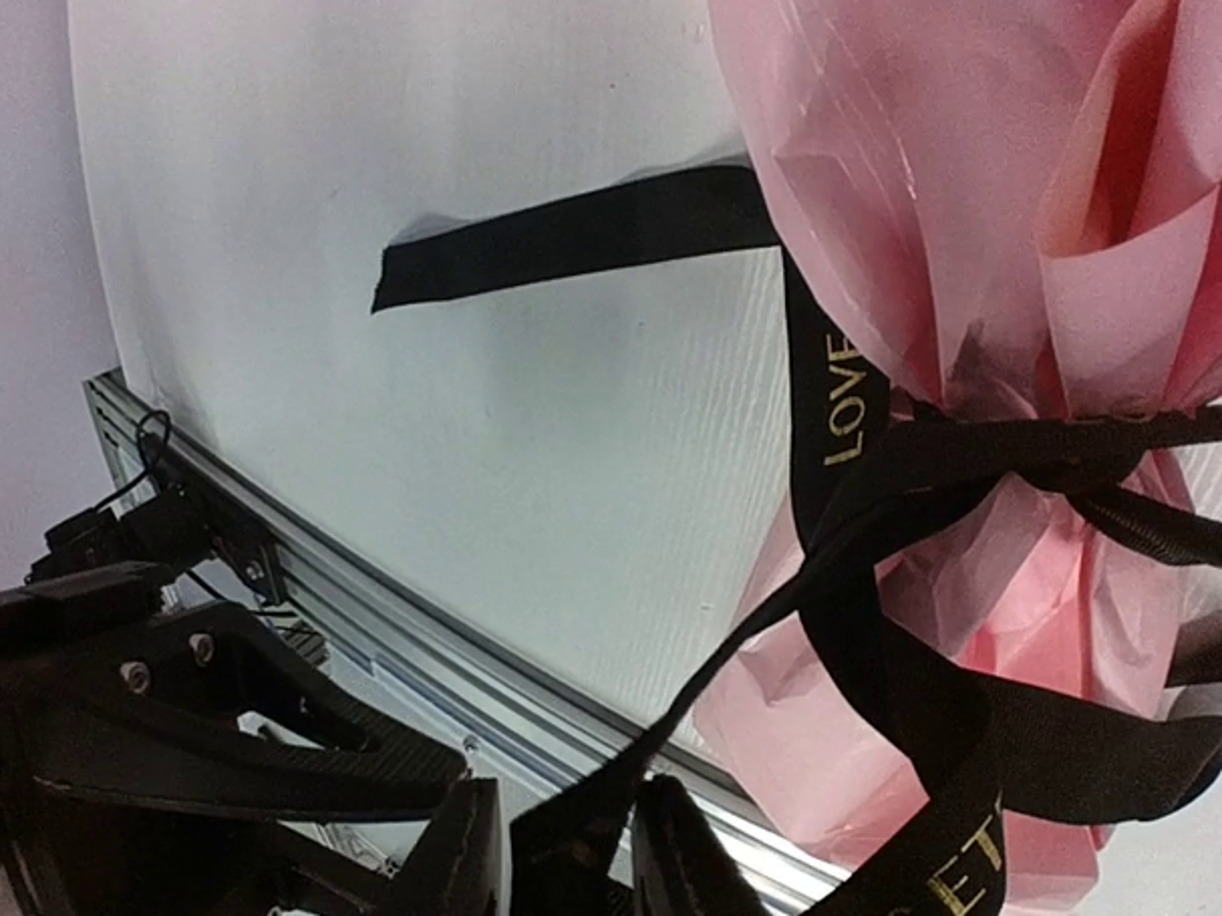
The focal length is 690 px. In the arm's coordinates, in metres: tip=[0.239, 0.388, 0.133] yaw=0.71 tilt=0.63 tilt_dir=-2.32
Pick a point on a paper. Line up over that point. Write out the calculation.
Paper: at (900, 176)
Spot straight below the gripper: (847, 441)
Error right in the picture ~ 0.012 m
Error up in the picture ~ 0.082 m
Picture right, in the arm's axes = (cos(yaw), sin(yaw)) = (cos(0.71), sin(0.71)) = (0.758, 0.652)
Picture up, in the arm's axes = (-sin(yaw), cos(yaw)) = (-0.652, 0.758)
Move = error right * picture right + error up * picture up = 0.012 * (0.758, 0.652) + 0.082 * (-0.652, 0.758) = (-0.044, 0.070) m
Goal = tip + move = (0.239, 0.388) + (-0.044, 0.070) = (0.195, 0.458) m
Distance to move = sqrt((-0.044)**2 + 0.070**2) = 0.083 m
Lined up already (within 0.02 m)? 0.083 >= 0.02, so no
